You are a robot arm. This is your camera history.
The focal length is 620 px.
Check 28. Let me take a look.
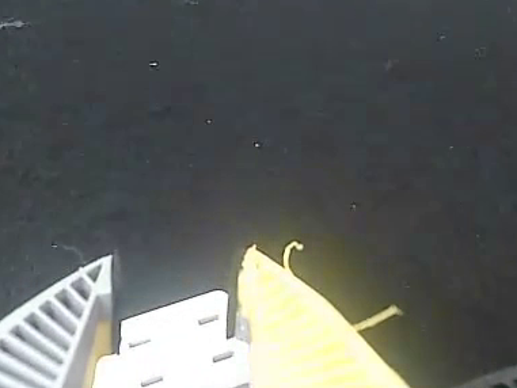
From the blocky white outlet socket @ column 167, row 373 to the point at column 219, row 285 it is 1.8 inches.
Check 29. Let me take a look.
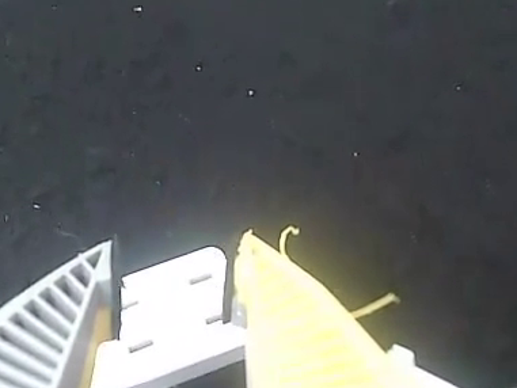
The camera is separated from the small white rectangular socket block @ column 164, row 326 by 6.5 inches.
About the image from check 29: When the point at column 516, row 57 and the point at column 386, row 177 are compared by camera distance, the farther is the point at column 516, row 57.
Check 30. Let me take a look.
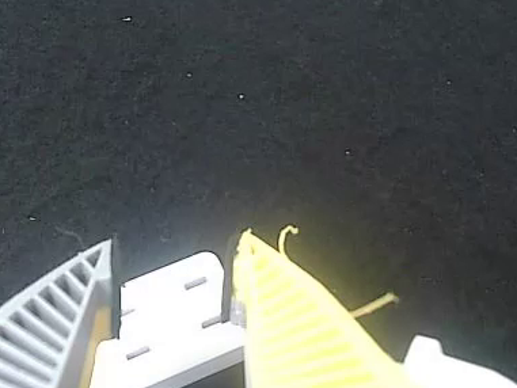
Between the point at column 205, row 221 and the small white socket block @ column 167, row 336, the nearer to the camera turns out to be the small white socket block @ column 167, row 336.
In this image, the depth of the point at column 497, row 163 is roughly 9.3 inches.
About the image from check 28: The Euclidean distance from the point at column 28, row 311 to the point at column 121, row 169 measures 5.7 inches.
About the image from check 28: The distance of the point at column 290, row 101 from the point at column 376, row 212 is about 2.4 inches.
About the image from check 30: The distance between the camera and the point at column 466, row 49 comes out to 10.5 inches.
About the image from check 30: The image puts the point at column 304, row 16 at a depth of 10.6 inches.
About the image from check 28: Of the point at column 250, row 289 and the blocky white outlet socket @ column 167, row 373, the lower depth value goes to the point at column 250, row 289.
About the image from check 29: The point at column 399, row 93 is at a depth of 9.9 inches.
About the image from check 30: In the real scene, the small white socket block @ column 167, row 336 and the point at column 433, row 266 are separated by 3.7 inches, point to point.
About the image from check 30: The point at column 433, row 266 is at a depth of 8.3 inches.
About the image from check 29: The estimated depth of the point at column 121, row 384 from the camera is 6.2 inches.
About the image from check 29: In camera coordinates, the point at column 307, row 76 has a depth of 9.8 inches.
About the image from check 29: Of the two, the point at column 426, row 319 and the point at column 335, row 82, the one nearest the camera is the point at column 426, row 319.
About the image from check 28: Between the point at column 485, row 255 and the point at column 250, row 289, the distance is 6.4 inches.
